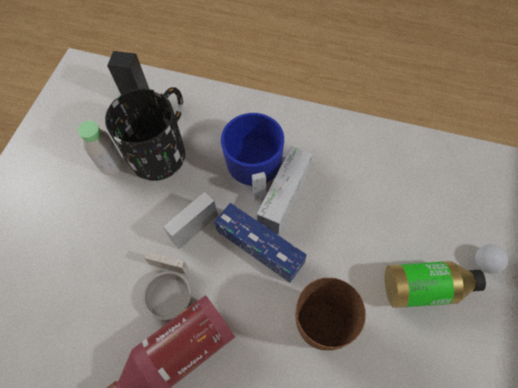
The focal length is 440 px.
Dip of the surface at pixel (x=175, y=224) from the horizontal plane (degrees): 1
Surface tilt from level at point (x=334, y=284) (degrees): 88
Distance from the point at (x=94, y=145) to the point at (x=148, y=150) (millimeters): 89
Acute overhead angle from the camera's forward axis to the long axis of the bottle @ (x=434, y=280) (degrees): 89
